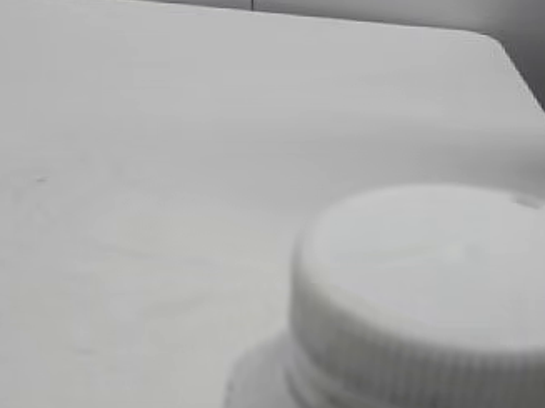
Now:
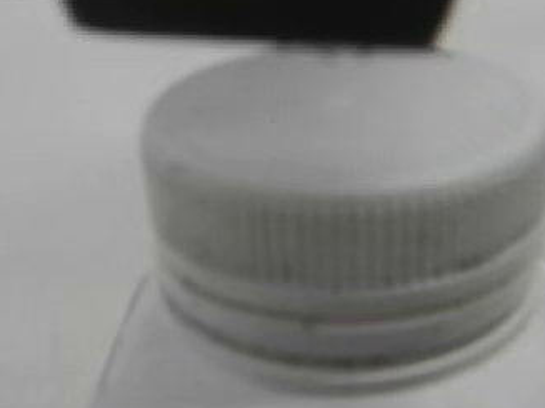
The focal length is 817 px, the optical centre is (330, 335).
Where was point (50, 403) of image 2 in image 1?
out of view
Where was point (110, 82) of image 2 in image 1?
out of view
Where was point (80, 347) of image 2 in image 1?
out of view
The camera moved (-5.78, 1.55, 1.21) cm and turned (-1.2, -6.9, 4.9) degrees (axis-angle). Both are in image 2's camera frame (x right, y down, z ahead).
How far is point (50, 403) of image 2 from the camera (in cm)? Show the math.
In image 1: out of view, so can't triangulate
Depth ≈ 21.2 cm
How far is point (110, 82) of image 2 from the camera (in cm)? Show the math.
In image 1: out of view, so can't triangulate
Depth ≈ 41.5 cm
